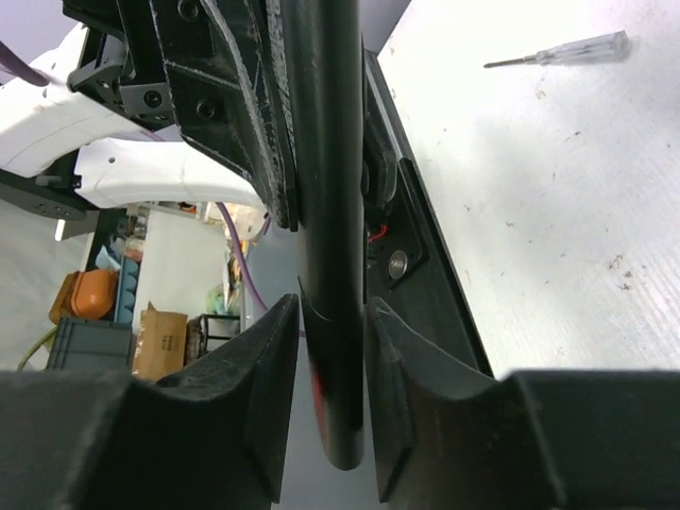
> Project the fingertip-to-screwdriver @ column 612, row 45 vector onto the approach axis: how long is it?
19.4 centimetres
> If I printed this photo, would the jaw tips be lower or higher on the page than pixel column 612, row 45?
lower
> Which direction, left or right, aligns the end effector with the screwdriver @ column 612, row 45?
right
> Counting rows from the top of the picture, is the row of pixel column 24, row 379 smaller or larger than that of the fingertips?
larger
